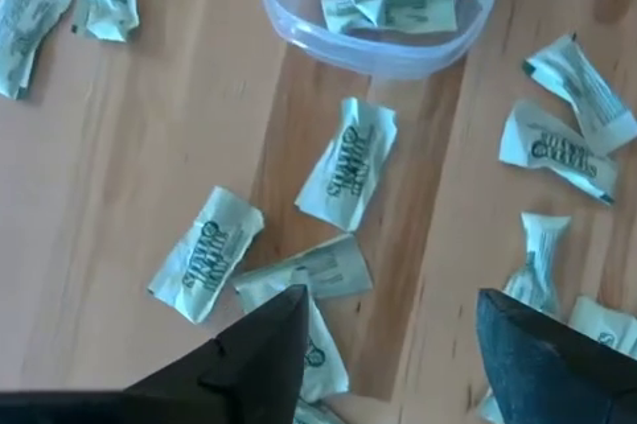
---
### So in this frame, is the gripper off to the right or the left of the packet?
Right

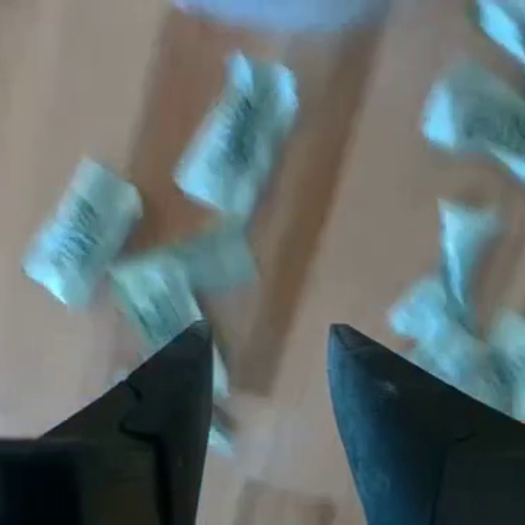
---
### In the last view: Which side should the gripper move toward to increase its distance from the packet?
Right

